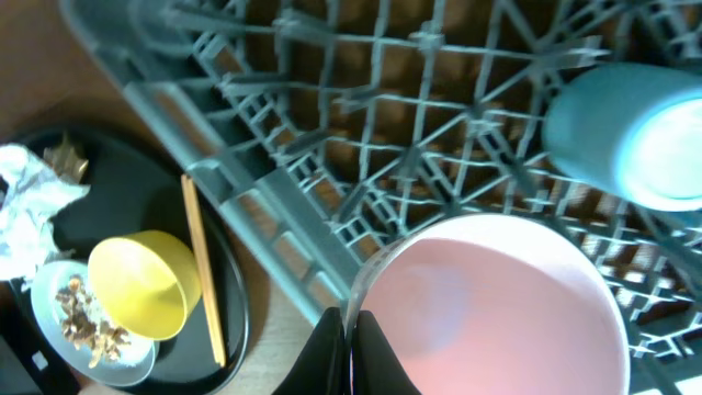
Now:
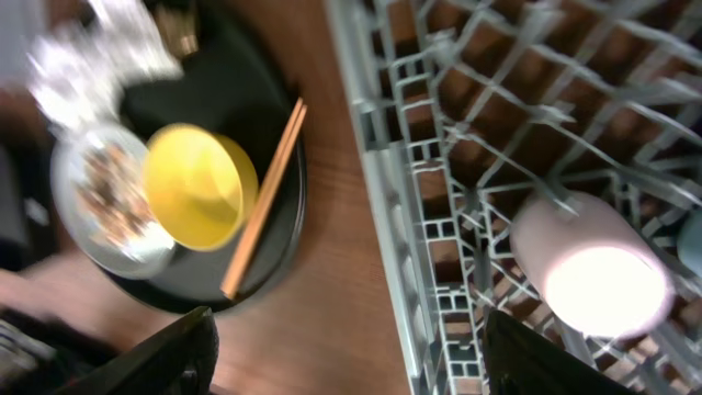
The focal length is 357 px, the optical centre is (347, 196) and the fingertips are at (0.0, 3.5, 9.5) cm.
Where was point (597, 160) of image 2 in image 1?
[443, 111]
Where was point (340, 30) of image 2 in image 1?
[143, 110]
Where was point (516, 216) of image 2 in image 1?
[403, 192]
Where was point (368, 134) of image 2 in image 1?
[222, 186]
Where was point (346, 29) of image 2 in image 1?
[149, 106]
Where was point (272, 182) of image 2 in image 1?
[200, 252]
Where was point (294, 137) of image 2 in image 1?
[196, 206]
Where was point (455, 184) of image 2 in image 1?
[343, 186]
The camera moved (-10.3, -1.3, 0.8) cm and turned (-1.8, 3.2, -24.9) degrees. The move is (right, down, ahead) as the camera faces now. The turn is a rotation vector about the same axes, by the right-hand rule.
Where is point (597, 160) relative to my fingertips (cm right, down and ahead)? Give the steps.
Match in image 1: (443, 111)
Lens distortion: small
Without the rotation = (443, 111) rotated by (1.8, -3.2, 24.9) degrees = (452, 145)
Disparity in x = 452 - 597 = -145 px
Pixels from centre = 452 - 347 = 105 px
Depth = (focal length * move right - pixels from centre * move ahead) / disparity = (357 * (-10.3) - 105 * 0.8) / (-145) = (-3677.1 - 84) / (-145) = -3761.1 / (-145) = 25.9 cm
Right of the camera: about 18.3 cm
Down from the camera: about -2.6 cm
Offset = (right, down, depth) - fingertips = (18.3, -2.6, 25.9) - (0.0, 3.5, 9.5) = (18.3, -6.1, 16.4) cm
Between the fingers? no
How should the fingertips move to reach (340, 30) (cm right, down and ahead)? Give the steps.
Match in image 1: (143, 110)
Lens distortion: small
Without the rotation = (143, 110) rotated by (1.8, -3.2, 24.9) degrees = (175, 10)
Disparity in x = 175 - 340 = -165 px
Pixels from centre = 175 - 347 = -172 px
Depth = (focal length * move right - pixels from centre * move ahead) / disparity = (357 * (-10.3) - (-172) * 0.8) / (-165) = (-3677.1 - (-137.6)) / (-165) = -3539.5 / (-165) = 21.5 cm
Right of the camera = (x - centre x) * depth / focal length = (340 - 347) * 21.5 / 357 = -0.4 cm
Down from the camera = (y - centre y) * depth / focal length = (30 - 196) * 21.5 / 357 = -10.0 cm
Offset = (right, down, depth) - fingertips = (-0.4, -10.0, 21.5) - (0.0, 3.5, 9.5) = (-0.4, -13.5, 12.0) cm
Between the fingers? no
